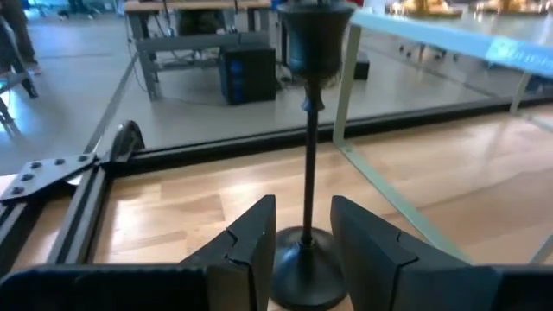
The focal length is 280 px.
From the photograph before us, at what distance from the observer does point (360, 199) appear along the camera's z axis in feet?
0.885

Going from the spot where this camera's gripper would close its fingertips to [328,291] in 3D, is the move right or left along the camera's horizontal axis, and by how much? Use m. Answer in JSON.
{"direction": "right", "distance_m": 0.023}

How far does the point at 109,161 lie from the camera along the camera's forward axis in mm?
276

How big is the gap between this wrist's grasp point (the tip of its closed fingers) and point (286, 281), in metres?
0.098

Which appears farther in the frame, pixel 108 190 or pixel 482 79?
pixel 482 79

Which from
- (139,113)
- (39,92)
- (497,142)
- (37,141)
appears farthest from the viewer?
(39,92)

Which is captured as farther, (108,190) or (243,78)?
(243,78)

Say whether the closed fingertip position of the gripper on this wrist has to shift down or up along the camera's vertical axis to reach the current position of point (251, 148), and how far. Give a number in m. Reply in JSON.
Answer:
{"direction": "up", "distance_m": 0.031}

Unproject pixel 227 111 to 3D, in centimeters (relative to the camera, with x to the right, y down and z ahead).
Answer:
(-44.9, -40.5, 245.4)

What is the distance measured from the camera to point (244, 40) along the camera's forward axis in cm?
246.7

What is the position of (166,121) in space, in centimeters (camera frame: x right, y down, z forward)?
(-92.3, -30.1, 228.7)

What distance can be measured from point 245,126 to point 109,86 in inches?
69.41

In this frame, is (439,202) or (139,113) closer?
(439,202)

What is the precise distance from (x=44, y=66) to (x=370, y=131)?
14.638ft

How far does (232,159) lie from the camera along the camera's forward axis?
0.326 metres

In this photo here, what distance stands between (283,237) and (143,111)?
2589mm

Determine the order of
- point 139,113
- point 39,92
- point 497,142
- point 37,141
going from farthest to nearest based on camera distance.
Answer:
1. point 39,92
2. point 139,113
3. point 37,141
4. point 497,142

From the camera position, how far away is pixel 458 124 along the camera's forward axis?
0.403 meters

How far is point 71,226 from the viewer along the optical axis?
214 millimetres

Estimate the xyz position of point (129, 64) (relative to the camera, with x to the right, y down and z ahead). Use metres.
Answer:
(-1.916, -1.199, 3.551)

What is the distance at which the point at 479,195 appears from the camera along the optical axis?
0.275 m

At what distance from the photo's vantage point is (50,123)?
7.440 feet

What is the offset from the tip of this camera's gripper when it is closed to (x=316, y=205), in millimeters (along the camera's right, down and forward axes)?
(25, 25, 153)

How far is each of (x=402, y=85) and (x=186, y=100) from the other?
2.277 metres

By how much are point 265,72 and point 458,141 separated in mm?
2299

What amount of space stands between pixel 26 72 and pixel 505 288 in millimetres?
3752

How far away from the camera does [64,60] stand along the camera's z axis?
365.0 cm
